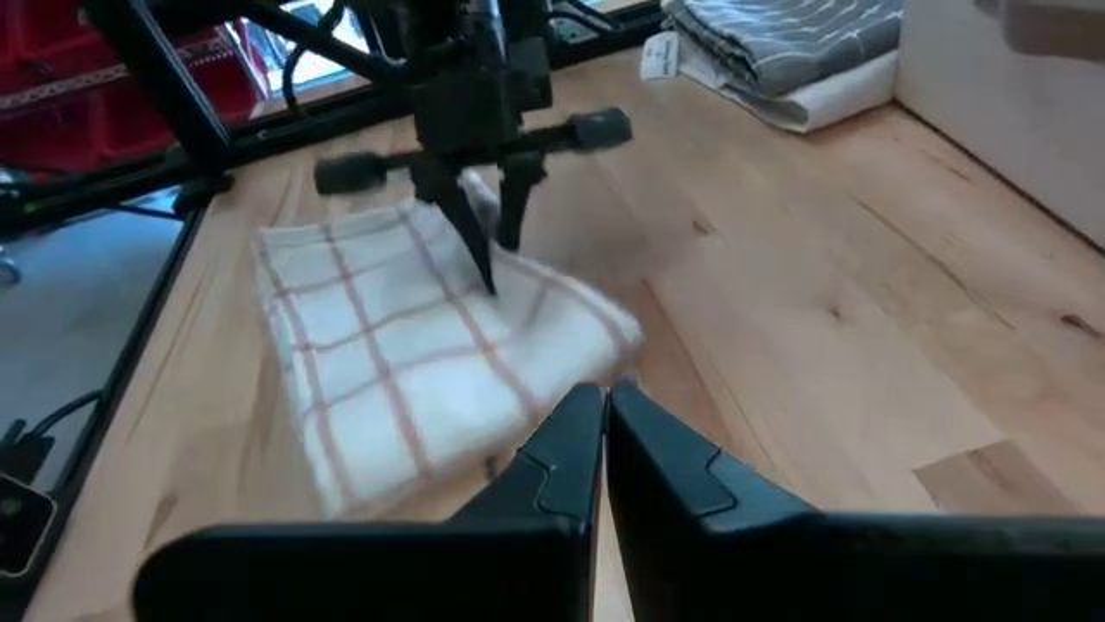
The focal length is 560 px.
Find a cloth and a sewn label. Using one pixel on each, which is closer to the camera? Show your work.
Cloth: pixel (432, 368), depth: about 31.6 cm
Sewn label: pixel (662, 45), depth: about 55.6 cm
Comparison: 31.6 < 55.6
Closer to the camera: cloth
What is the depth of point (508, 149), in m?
0.300
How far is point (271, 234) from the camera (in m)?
0.465
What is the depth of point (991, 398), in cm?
24.4
